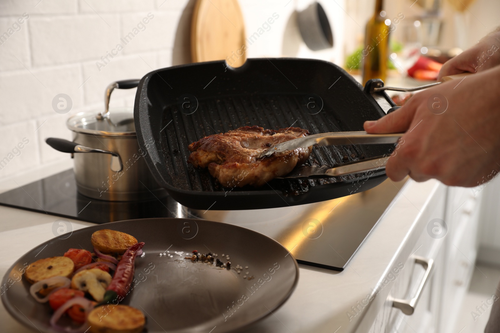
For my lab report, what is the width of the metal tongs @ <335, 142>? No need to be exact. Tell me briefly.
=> Probably around 5 cm.
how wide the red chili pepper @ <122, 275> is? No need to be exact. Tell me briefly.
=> My estimate is 2 cm.
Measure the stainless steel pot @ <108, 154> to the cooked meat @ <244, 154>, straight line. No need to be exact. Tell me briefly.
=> About 19 cm.
